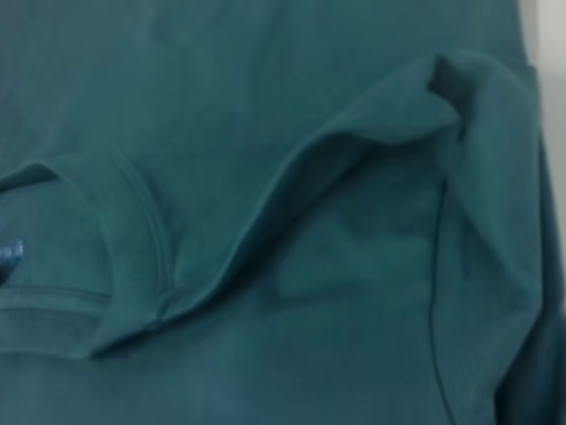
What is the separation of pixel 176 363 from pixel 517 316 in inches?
5.37

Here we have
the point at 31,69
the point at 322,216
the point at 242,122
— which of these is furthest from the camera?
the point at 31,69

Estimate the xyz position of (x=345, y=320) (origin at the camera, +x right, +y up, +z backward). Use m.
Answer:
(0.024, -0.042, -0.260)

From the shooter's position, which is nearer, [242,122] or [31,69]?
[242,122]

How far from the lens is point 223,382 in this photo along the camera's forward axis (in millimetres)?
269

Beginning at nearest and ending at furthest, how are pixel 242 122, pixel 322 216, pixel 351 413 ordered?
pixel 351 413 → pixel 322 216 → pixel 242 122

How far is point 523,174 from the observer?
0.791 feet

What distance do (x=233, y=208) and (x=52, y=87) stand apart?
16.2 cm

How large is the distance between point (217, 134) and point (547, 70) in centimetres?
15.4

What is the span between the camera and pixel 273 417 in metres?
0.25

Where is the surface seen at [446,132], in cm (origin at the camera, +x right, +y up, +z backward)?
(6.5, 3.2, -26.9)

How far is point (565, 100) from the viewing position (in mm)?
272

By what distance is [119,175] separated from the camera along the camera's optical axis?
0.34 m

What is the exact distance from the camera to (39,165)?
36.3 centimetres

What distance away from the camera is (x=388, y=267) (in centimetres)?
26.2

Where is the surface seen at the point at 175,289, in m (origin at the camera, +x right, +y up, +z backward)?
(-0.047, -0.034, -0.299)

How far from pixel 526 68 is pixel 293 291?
13.1 centimetres

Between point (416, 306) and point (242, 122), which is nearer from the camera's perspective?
point (416, 306)

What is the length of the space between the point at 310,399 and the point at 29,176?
0.675 ft

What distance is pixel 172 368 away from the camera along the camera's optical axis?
0.28 meters

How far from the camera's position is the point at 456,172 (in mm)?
262

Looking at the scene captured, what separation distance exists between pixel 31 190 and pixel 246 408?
0.18m

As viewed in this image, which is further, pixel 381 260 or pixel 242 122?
pixel 242 122
